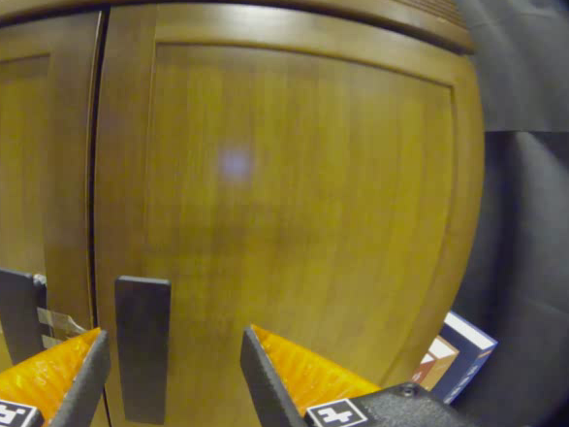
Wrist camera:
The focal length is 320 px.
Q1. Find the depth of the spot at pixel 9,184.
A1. 0.136 m.

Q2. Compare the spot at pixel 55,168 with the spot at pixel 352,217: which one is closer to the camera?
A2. The spot at pixel 55,168.

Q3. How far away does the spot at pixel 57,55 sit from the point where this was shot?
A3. 0.127 m.

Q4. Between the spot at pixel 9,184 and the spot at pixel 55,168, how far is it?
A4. 0.039 m.

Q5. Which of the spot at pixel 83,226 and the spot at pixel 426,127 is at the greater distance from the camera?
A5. The spot at pixel 426,127.

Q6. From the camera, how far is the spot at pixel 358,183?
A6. 0.192 m.

